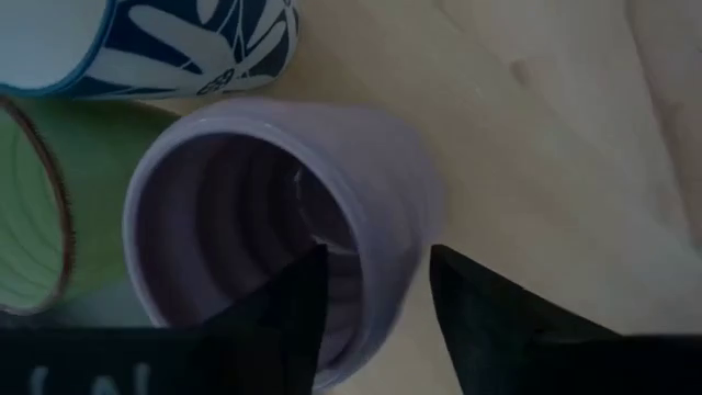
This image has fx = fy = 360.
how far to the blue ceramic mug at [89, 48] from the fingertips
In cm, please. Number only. 10.0
